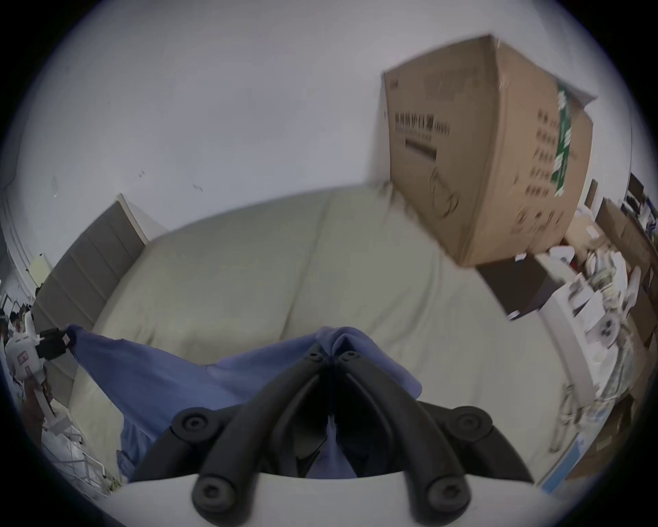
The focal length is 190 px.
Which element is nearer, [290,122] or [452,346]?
[452,346]

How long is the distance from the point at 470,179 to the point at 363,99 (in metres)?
0.593

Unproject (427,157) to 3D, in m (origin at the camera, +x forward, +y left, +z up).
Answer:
(0.458, -0.281, 0.303)

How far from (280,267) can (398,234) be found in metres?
0.335

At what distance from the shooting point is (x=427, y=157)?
455mm

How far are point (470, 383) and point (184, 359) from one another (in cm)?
55.9

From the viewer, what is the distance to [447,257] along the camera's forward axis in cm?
43.4

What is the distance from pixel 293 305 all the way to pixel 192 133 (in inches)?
34.77

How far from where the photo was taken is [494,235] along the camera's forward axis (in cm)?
33.3

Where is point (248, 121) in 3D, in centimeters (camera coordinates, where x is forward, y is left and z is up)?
(62.4, 33.2, 58.9)

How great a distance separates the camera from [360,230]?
560 millimetres

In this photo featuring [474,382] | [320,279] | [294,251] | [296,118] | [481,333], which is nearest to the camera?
[474,382]

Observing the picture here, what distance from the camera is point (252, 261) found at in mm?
529

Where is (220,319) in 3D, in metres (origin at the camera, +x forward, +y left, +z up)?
(0.391, 0.248, -0.129)

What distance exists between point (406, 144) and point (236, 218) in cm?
74.0

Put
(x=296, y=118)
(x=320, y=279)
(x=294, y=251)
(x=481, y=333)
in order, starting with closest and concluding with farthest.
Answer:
(x=481, y=333), (x=320, y=279), (x=294, y=251), (x=296, y=118)

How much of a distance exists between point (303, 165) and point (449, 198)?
2.041ft

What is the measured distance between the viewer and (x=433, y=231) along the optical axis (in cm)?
51.3

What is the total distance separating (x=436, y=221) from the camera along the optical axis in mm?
491

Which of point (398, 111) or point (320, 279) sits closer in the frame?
point (320, 279)

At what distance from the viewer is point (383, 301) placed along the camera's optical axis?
374 mm

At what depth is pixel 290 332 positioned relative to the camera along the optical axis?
35.2 cm

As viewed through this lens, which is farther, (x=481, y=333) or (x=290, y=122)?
(x=290, y=122)
